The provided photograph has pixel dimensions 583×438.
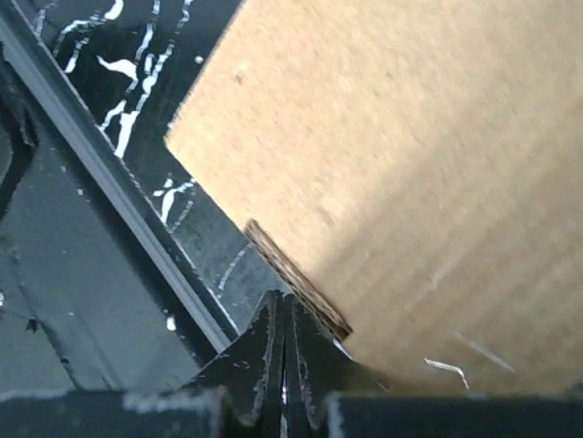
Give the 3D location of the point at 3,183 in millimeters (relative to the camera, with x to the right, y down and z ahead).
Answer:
(-129, -16, 230)

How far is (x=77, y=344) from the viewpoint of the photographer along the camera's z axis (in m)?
0.21

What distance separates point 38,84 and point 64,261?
0.270 feet

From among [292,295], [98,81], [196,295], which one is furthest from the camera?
[98,81]

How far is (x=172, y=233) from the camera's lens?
0.618 ft

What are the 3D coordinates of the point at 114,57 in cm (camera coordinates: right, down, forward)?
(-6.9, -6.3, 20.3)

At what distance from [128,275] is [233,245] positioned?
0.05 meters

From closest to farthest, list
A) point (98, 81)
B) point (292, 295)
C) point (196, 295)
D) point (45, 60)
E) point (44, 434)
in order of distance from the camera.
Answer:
1. point (44, 434)
2. point (292, 295)
3. point (196, 295)
4. point (98, 81)
5. point (45, 60)

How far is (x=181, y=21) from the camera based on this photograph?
7.23 inches

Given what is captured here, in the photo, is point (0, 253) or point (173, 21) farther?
point (0, 253)

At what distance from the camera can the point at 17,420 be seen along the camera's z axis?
33mm

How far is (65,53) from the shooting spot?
0.718 feet

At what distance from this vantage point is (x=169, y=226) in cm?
18.9

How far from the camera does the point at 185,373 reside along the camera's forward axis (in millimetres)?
185

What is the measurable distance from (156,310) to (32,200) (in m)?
0.09

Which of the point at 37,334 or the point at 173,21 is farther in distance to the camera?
the point at 37,334

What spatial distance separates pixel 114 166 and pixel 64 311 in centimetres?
6.8

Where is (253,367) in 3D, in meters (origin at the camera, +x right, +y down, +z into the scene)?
(-0.007, 0.026, 0.090)

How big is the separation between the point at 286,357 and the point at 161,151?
0.376ft

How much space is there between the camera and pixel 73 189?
0.22m

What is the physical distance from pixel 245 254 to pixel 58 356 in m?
0.11

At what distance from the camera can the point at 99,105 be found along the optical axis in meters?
0.21

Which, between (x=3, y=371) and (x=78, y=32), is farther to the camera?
(x=3, y=371)
